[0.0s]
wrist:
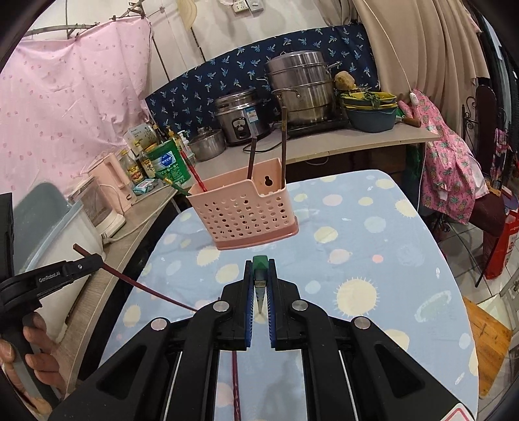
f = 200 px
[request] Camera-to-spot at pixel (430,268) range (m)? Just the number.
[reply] 0.229
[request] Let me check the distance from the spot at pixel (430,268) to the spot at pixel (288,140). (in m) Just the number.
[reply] 0.720
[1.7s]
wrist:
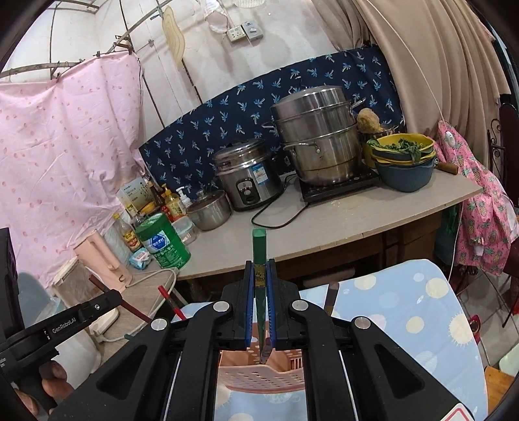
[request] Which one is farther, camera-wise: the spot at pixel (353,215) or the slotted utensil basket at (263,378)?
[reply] spot at pixel (353,215)
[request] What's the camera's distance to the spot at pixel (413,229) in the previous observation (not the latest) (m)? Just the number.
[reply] 0.298
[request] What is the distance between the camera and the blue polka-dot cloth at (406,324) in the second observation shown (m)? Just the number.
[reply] 0.241
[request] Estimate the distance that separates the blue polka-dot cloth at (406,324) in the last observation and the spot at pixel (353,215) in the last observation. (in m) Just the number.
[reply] 0.353
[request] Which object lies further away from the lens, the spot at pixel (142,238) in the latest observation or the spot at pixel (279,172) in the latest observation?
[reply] spot at pixel (279,172) in the latest observation
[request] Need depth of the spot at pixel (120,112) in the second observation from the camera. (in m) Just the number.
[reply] 0.798
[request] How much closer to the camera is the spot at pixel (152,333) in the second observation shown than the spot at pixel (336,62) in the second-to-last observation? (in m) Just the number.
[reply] 0.762
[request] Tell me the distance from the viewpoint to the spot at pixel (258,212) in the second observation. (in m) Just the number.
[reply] 0.774
